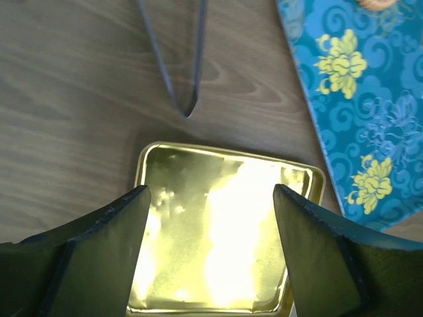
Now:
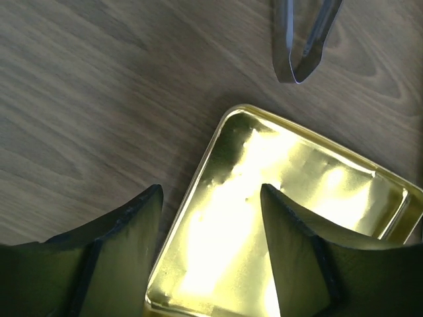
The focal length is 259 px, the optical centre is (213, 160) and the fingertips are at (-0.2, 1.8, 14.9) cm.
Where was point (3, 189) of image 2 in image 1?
out of view
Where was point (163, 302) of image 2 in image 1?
[141, 307]
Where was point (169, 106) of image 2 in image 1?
[101, 157]
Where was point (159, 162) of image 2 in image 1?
[105, 200]
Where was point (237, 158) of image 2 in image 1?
[165, 181]
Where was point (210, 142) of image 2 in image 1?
[137, 175]
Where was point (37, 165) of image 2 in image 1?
[10, 226]
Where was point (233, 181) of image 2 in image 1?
[167, 199]
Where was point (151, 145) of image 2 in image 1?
[95, 189]
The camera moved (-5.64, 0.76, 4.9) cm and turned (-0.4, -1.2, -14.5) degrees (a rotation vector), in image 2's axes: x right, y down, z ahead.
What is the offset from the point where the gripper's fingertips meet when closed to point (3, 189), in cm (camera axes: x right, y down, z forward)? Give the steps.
In image 1: out of view, so can't triangulate
Depth ≈ 16.5 cm
Right of the camera ≈ -13.6 cm
Down from the camera ≈ 1.9 cm
From the fingertips = (right, down, depth) - fingertips = (-13.6, 1.9, 16.5) - (-0.2, 1.8, 14.9) = (-13.4, 0.1, 1.6) cm
Between the fingers? no
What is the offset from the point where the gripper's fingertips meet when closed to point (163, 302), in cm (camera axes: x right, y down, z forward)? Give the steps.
In image 1: (141, 307)
Lens distortion: small
Corrected for the turn = (141, 307) rotated by (0.4, 1.2, 14.5) degrees = (113, 282)
Shift in x = 113 - 163 = -50 px
Pixels from centre = 113 - 213 = -100 px
Depth = (focal length × move right - pixels from centre × move ahead) / shift = (259 × (-5.64) - (-100) × 4.9) / (-50) = (-1460.76 - (-490)) / (-50) = -970.76 / (-50) = 19.4 cm
Right of the camera ≈ -3.8 cm
Down from the camera ≈ 10.8 cm
From the fingertips = (right, down, depth) - fingertips = (-3.8, 10.8, 19.4) - (-0.2, 1.8, 14.9) = (-3.6, 9.0, 4.5) cm
Between the fingers? no
